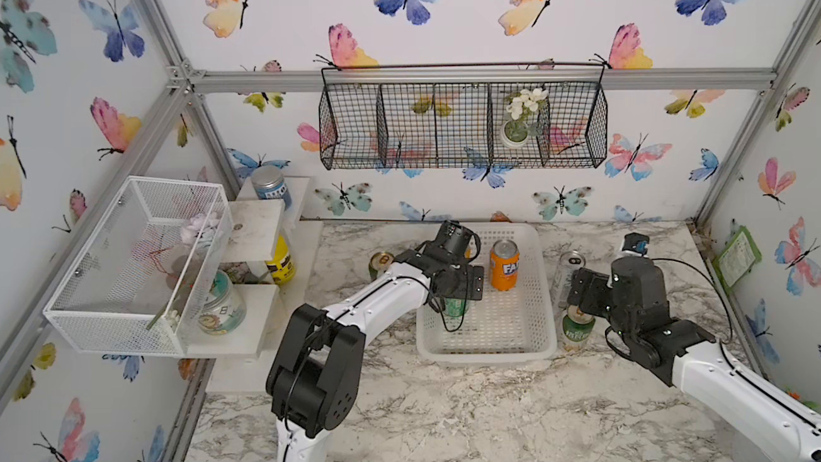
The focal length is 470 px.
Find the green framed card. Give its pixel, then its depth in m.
(741, 253), 1.103 m
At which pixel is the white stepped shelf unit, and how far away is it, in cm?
(292, 221), 102.1 cm
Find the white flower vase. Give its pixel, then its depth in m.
(525, 109), 0.909 m
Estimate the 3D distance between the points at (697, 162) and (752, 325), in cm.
39.8
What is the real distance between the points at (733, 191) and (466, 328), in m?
0.742
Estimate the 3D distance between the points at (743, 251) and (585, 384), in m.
0.509
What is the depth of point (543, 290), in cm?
97.6
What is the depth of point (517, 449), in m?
0.867
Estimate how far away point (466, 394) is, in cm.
93.9
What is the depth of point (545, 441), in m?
0.876
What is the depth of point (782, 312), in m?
1.021
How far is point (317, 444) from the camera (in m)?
0.565
